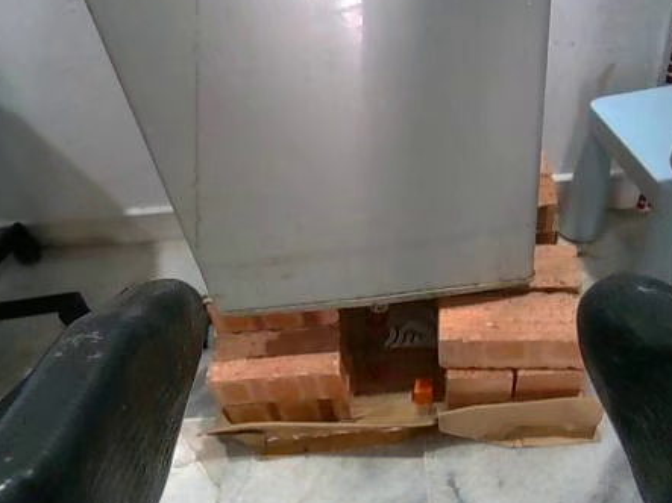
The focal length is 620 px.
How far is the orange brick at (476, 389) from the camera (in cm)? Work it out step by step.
True size ≈ 9.0 cm
Opposite edges: (446, 389), (511, 389)
Apparent size = 511 − 446 = 65 px
Distance = focal length × true size / apparent size = 620 × 9.0 / 65 = 85.8 cm
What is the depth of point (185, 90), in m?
0.653
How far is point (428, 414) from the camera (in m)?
0.936
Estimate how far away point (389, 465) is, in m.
0.904
